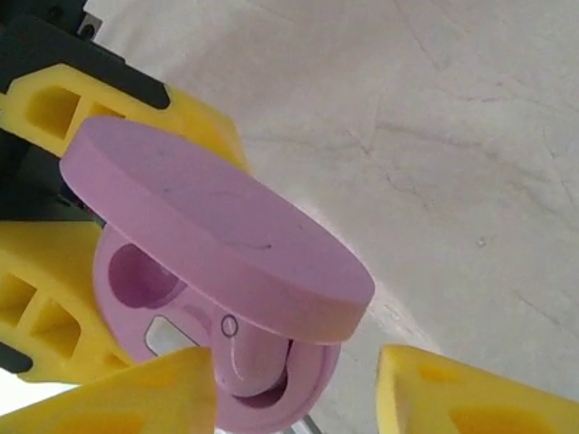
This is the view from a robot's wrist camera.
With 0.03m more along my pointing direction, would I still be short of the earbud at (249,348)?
no
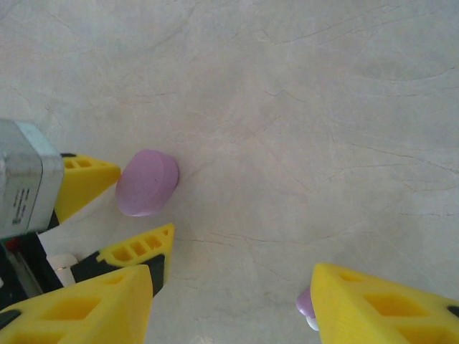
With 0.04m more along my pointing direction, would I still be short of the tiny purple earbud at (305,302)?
yes
